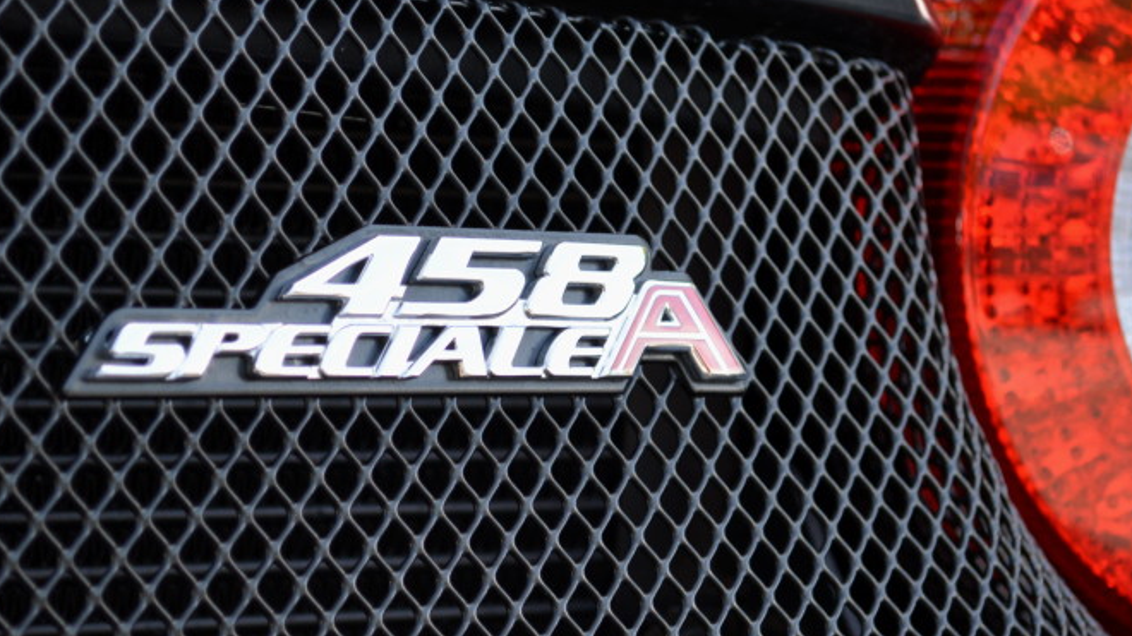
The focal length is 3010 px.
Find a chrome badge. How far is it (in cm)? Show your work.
Pixel: (426, 326)
Endpoints: (90, 345), (709, 312)
Size in pixels = √((709 − 90)² + (345 − 312)²) = 620 px
Real size ≈ 12.9 cm
Depth = focal length × real size / size in pixels = 3010 × 12.9 / 620 = 62.6 cm
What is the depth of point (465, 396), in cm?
63.4
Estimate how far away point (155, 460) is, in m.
0.611
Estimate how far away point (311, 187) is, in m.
0.638
